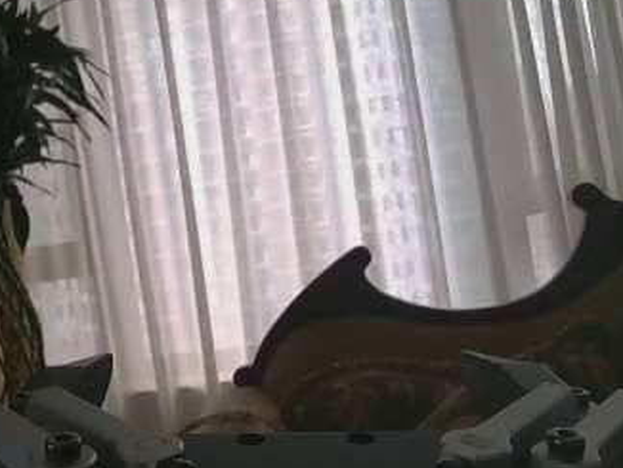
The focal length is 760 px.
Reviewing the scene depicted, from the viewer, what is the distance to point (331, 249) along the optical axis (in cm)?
240.0

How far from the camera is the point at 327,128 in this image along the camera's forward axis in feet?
7.855

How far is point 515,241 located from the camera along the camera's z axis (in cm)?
237.5

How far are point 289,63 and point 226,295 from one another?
2.530ft

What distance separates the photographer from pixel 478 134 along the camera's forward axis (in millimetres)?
2371

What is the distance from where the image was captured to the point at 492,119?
7.768 ft

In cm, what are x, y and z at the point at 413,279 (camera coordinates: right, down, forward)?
(31.4, 14.0, 239.6)

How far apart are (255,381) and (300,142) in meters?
0.882

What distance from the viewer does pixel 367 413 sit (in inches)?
60.67

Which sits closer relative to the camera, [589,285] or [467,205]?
[589,285]

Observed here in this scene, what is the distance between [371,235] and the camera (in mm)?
2388

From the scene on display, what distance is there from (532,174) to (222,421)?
52.45 inches

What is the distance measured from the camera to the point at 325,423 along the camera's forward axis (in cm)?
153.2

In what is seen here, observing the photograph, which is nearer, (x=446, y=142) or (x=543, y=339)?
(x=543, y=339)

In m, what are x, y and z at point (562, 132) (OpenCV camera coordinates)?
(0.767, -0.315, 2.363)

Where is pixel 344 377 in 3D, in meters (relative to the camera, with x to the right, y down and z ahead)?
(0.066, 0.296, 1.593)

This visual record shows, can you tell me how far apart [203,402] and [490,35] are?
1465mm

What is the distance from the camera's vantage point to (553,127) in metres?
2.363

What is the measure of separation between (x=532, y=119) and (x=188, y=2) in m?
1.155

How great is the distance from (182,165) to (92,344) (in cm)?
65.9
